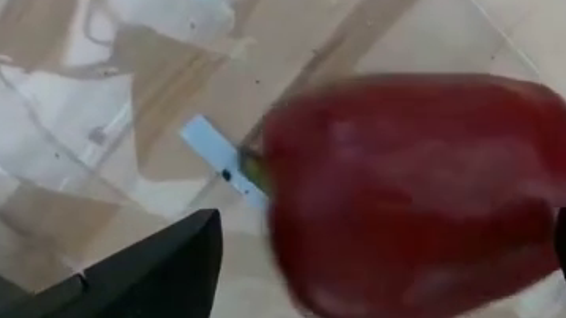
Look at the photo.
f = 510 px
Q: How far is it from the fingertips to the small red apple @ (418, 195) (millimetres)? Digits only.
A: 10
